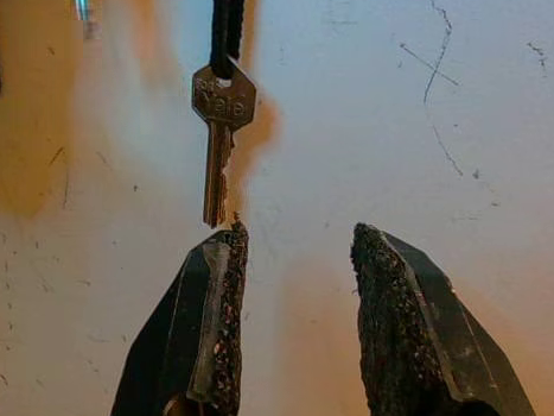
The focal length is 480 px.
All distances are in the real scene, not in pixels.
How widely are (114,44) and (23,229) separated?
0.083 meters

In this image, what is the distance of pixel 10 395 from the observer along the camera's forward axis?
0.215 m

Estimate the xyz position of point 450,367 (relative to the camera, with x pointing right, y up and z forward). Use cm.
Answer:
(2.4, -2.3, 7.0)

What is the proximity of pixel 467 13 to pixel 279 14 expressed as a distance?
0.166 feet

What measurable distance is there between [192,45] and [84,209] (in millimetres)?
72

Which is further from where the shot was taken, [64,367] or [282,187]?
[64,367]

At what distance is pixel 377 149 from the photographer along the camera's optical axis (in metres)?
0.144

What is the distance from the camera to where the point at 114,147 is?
158mm

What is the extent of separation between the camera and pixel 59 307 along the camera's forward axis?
0.190 m

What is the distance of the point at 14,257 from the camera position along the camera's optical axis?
0.603ft

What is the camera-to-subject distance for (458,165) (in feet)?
0.469

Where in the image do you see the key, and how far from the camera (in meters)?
(220, 144), 0.148 meters

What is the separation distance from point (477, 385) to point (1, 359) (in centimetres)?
20.8

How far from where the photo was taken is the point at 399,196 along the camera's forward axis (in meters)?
0.149

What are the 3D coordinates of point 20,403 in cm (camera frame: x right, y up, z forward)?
(-11.7, -8.9, 21.6)

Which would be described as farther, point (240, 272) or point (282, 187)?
point (282, 187)

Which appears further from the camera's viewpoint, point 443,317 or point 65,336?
point 65,336

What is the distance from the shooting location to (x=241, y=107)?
0.470 ft
